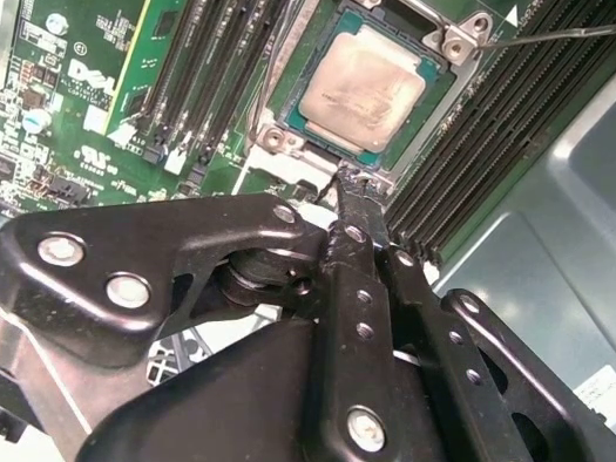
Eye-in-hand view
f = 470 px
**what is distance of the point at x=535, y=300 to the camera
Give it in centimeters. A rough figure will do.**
The point at x=535, y=300 lies at roughly 19 cm from the camera.

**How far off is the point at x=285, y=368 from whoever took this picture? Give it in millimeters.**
In this image, the depth of the point at x=285, y=368 is roughly 74 mm.

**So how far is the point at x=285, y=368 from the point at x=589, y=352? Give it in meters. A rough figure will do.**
Measured in 3D, the distance from the point at x=285, y=368 to the point at x=589, y=352 is 0.13 m.

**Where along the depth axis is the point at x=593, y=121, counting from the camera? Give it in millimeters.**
The point at x=593, y=121 lies at roughly 201 mm from the camera.

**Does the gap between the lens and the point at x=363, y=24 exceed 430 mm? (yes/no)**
no

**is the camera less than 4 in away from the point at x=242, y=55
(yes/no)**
no

